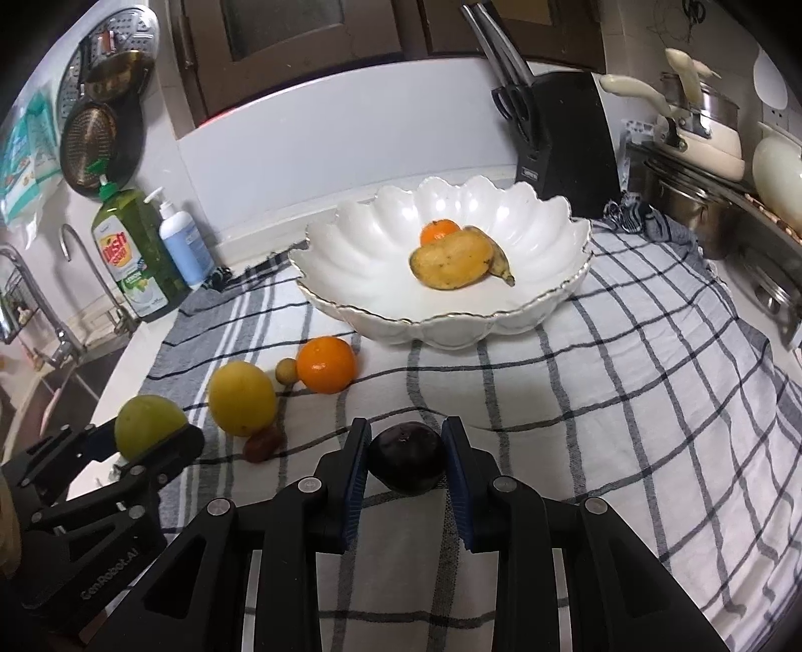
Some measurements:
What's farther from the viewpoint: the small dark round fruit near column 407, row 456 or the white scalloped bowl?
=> white scalloped bowl
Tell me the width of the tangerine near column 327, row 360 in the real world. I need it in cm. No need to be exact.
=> 5
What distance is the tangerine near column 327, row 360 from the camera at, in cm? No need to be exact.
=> 22
